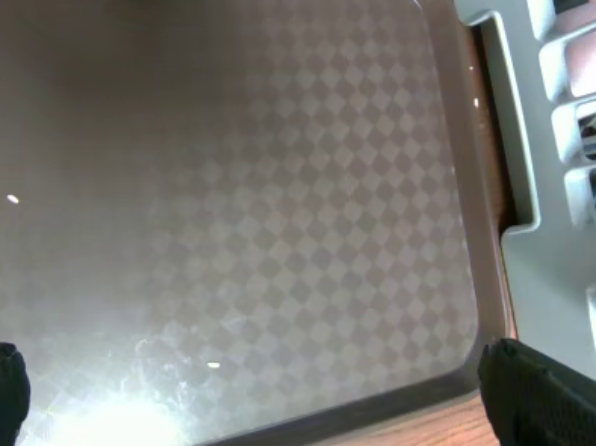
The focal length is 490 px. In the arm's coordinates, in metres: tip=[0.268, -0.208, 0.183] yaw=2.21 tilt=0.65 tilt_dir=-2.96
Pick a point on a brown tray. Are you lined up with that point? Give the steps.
Brown tray: pixel (141, 148)
Where the gripper would land if it went straight down: (139, 291)
Error right in the image ≈ -0.002 m
Error up in the image ≈ 0.080 m
Image right, in the arm's axes = (cos(yaw), sin(yaw)) = (cos(2.21), sin(2.21)) = (-0.597, 0.803)
Image up, in the arm's axes = (-sin(yaw), cos(yaw)) = (-0.803, -0.597)
Move = error right × image right + error up × image up = -0.002 × (-0.597, 0.803) + 0.080 × (-0.803, -0.597) = (-0.063, -0.049) m
Goal = tip + move = (0.268, -0.208) + (-0.063, -0.049) = (0.205, -0.257) m
Distance to move = √((-0.063)² + (-0.049)²) = 0.080 m
Lined up (within 0.02 m)? 0.080 ≥ 0.02, so no
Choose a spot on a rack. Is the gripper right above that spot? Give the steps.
Rack: pixel (551, 269)
Where the gripper would land if it went straight down: (139, 291)
Error right in the image ≈ 0.258 m
Error up in the image ≈ 0.012 m
Image right, in the arm's axes = (cos(yaw), sin(yaw)) = (cos(2.21), sin(2.21)) = (-0.597, 0.803)
Image up, in the arm's axes = (-sin(yaw), cos(yaw)) = (-0.803, -0.597)
Move = error right × image right + error up × image up = 0.258 × (-0.597, 0.803) + 0.012 × (-0.803, -0.597) = (-0.164, 0.200) m
Goal = tip + move = (0.268, -0.208) + (-0.164, 0.200) = (0.104, -0.008) m
Distance to move = √((-0.164)² + 0.200²) = 0.259 m
Lined up (within 0.02 m)? 0.259 ≥ 0.02, so no
